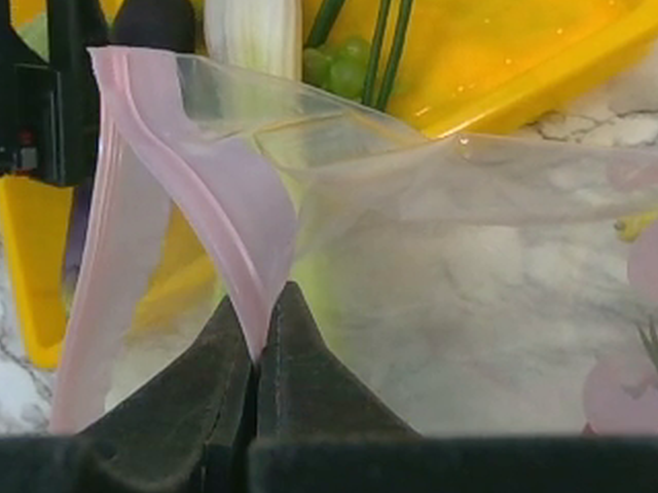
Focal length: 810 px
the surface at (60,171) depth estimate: 34.1 centimetres
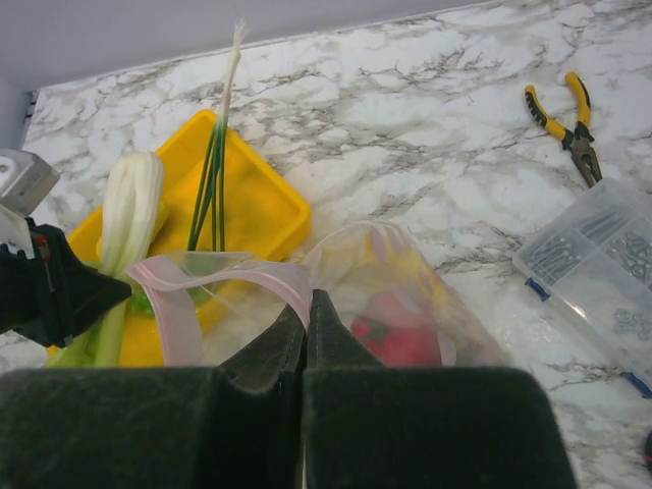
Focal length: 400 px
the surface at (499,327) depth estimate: 43.6 centimetres
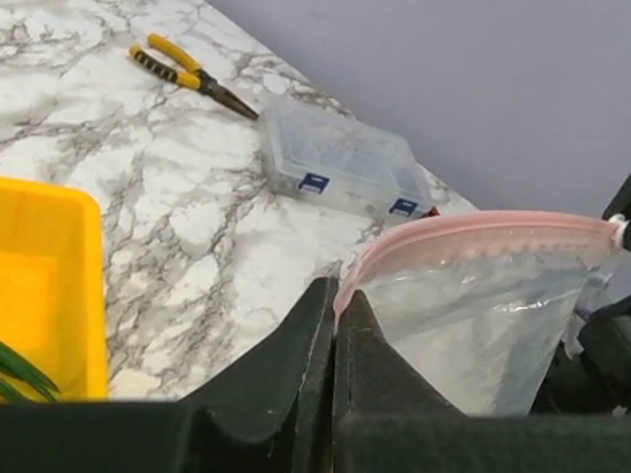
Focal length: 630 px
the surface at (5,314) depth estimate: 44.1 centimetres
